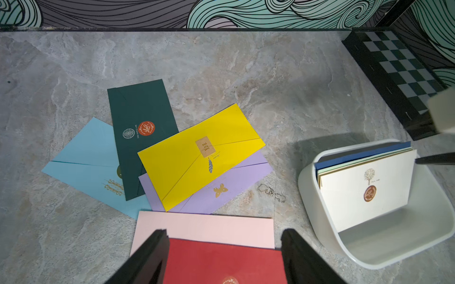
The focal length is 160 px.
the paper at <240, 231> left/right of gripper ... Right.
fingertip-to-yellow envelope at <184, 162> lateral offset ... Left by 74 millimeters.
the light blue envelope at <84, 166> forward offset from fingertips along the approach axis ... 166 millimeters.
L/R of the dark green envelope at <143, 115> w.r.t. gripper ... Left.
